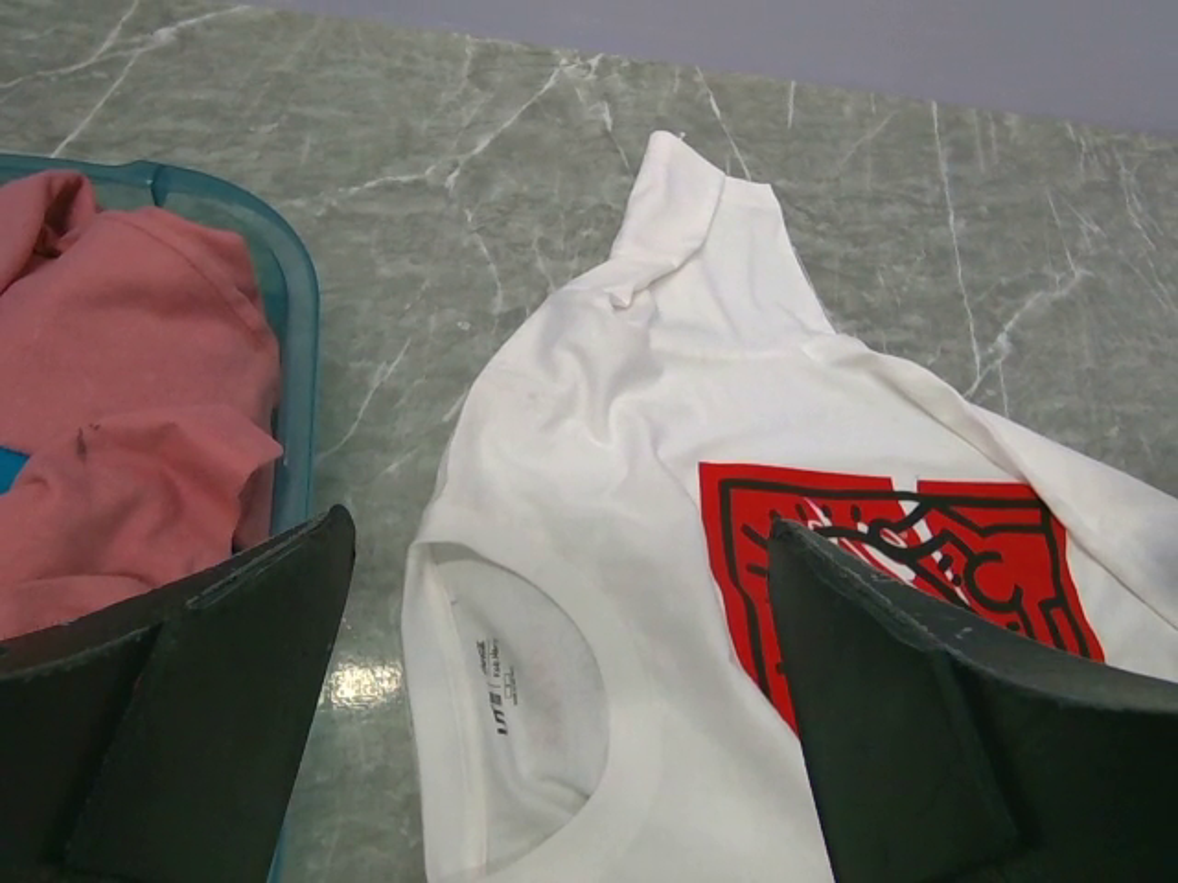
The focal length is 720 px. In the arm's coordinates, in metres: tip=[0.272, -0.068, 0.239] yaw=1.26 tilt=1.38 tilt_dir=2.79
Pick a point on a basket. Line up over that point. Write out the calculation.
Basket: at (297, 313)
Going straight down, the gripper lands at: (456, 702)
Gap right in the image ≈ -0.094 m
Gap up in the image ≈ 0.149 m
Image right, in the arm's axes = (cos(yaw), sin(yaw)) = (cos(1.26), sin(1.26)) = (0.306, 0.952)
Image up, in the arm's axes = (-sin(yaw), cos(yaw)) = (-0.952, 0.306)
Move = gap right × image right + gap up × image up = -0.094 × (0.306, 0.952) + 0.149 × (-0.952, 0.306) = (-0.171, -0.044) m
Target = tip + move = (0.272, -0.068) + (-0.171, -0.044) = (0.101, -0.112) m
Length of the move = √((-0.171)² + (-0.044)²) = 0.177 m
Already lined up (within 0.02 m)? 0.177 ≥ 0.02, so no
